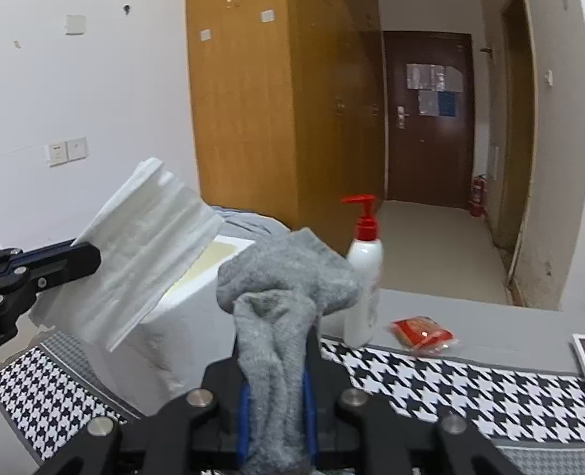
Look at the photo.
At what distance from the camera does the spot at pixel column 258, row 46 appear? Reply in plain English. I'd say 1.33 m.
Depth estimate for the spot at pixel column 75, row 121, please. Reply in plain English. Somewhere near 1.01 m.
What depth does the camera see the spot at pixel column 246, row 205 at? Reply in plain English. Estimated at 1.67 m.
